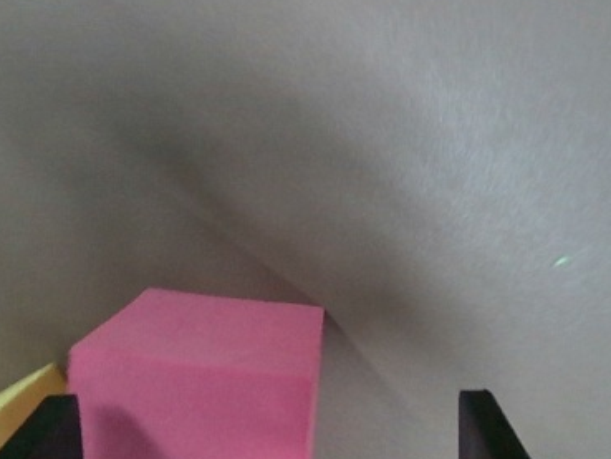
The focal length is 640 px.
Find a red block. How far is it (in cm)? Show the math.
Pixel: (202, 431)
Edges: (81, 424), (311, 435)
Span in the image = √((311 - 81)² + (435 - 424)²) = 230 px
Actual span ≈ 5.5 cm
Distance = focal length · actual span / span in the image = 640 · 5.5 / 230 = 15.3 cm
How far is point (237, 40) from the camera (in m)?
0.20
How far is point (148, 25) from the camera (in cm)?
20.3
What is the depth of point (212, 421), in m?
0.15
